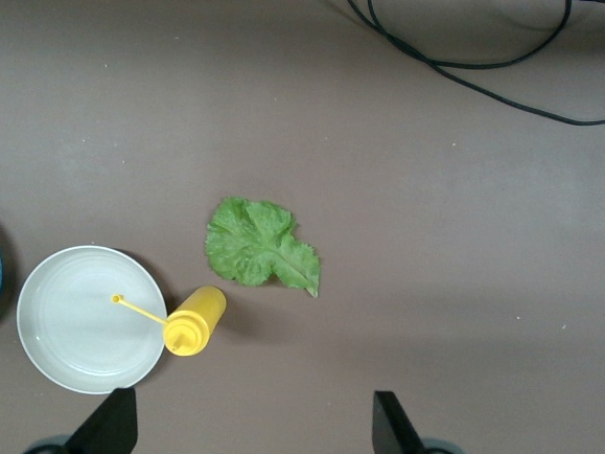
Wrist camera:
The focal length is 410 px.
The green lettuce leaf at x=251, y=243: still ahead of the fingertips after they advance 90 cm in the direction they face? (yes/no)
no
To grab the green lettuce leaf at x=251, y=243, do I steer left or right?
left
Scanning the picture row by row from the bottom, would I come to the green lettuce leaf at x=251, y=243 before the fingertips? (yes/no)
no
